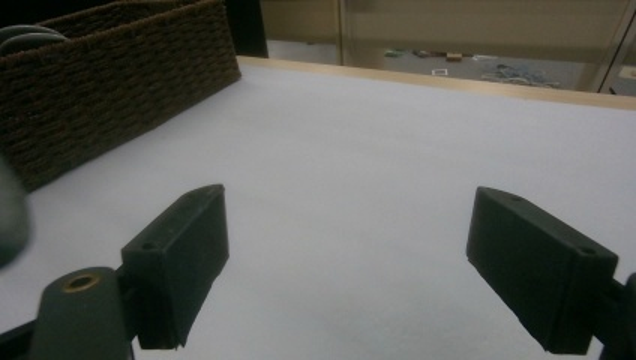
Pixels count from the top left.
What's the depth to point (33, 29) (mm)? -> 355 mm
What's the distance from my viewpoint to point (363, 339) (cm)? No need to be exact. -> 18 cm
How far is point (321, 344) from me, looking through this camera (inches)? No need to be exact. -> 7 in
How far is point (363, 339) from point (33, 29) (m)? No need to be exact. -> 0.46 m
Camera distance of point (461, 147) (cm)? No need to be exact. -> 32 cm
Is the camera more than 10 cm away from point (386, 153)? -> yep
